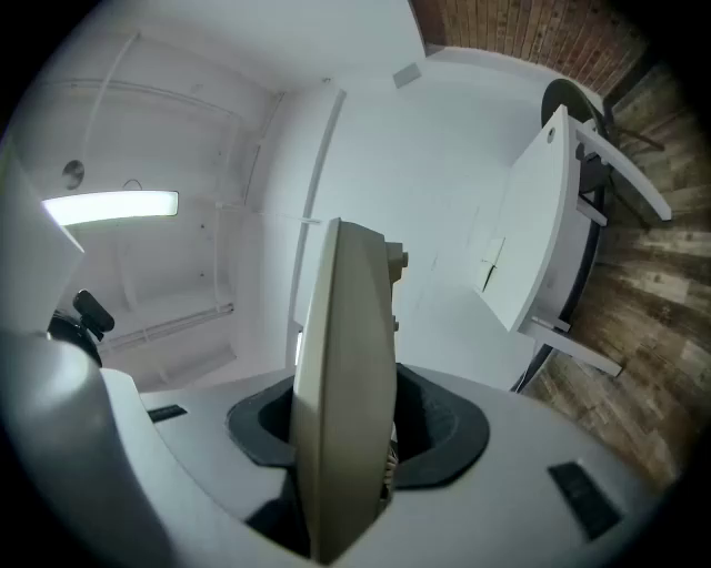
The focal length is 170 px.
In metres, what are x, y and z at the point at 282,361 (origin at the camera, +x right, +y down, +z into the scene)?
(-0.974, 1.022, 1.973)

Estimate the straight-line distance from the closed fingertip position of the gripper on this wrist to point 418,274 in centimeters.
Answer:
108.6

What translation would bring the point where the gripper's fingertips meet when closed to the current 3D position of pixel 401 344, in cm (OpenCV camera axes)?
(35.3, 42.9, 114.0)

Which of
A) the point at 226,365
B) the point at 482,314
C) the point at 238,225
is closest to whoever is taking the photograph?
the point at 482,314

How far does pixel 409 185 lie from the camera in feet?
3.324

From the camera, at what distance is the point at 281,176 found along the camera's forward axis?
1432 mm

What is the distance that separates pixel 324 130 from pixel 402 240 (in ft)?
3.865

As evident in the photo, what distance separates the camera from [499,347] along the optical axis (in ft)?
2.972

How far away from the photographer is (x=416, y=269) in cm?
110.3

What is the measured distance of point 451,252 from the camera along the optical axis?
3.207ft

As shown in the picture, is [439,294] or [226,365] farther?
[226,365]

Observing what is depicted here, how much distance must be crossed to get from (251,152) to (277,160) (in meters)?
0.517

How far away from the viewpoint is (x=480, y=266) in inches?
35.16

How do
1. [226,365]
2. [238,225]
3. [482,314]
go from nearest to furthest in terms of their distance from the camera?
[482,314] → [238,225] → [226,365]

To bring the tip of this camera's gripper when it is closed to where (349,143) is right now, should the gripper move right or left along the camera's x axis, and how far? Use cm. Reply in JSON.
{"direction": "left", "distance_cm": 5.8}

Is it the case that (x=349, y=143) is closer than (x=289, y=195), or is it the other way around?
(x=349, y=143)

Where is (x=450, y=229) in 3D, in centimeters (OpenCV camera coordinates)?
(58.7, -34.1, 95.3)

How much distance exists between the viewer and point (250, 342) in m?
2.294

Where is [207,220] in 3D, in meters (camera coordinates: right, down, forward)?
(-1.804, -0.757, 1.549)

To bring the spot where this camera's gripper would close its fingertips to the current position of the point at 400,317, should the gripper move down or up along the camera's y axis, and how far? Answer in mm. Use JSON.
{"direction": "down", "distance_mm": 207}

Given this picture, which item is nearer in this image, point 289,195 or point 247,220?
point 289,195

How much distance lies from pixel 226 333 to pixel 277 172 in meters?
2.753

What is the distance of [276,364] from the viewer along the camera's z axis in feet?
6.799

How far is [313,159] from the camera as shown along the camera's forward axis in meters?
1.235

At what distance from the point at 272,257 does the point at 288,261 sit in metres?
0.255

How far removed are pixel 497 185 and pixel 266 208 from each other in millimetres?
2034

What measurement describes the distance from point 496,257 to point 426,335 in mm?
707
